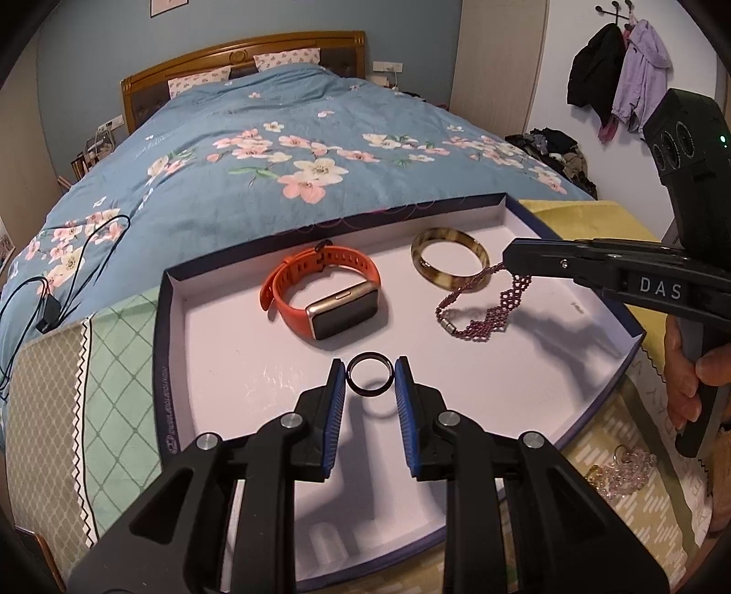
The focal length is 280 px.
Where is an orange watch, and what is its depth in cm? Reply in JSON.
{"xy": [343, 310], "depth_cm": 15.1}
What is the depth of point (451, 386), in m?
0.143
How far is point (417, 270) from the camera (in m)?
0.199
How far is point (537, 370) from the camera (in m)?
0.150
